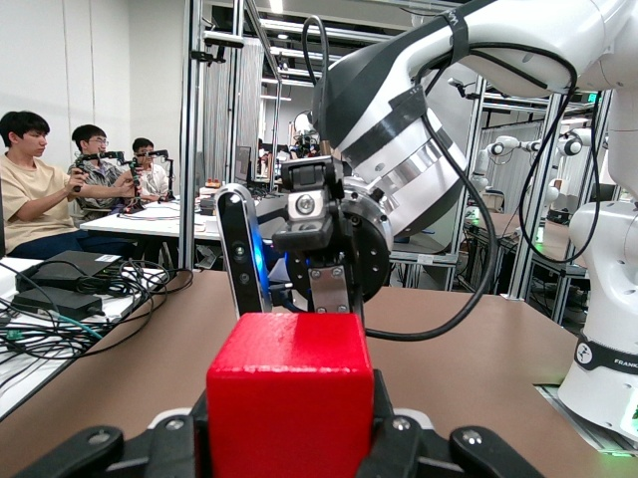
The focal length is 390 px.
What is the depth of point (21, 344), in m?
0.809
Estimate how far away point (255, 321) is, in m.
0.140
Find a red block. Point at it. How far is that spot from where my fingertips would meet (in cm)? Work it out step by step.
Where the fingertips would meet: at (297, 389), depth ≈ 16.4 cm
Red block: at (291, 378), depth ≈ 10.6 cm
Forward = object depth − fingertip depth = 10.6 − 16.4 = -5.8 cm
Right of the fingertips ≈ 0.2 cm
Down from the fingertips ≈ -2.5 cm
Total distance = √(forward² + right² + down²) = √((-5.8)² + 0.2² + (-2.5)²) = 6.3 cm
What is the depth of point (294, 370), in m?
0.107
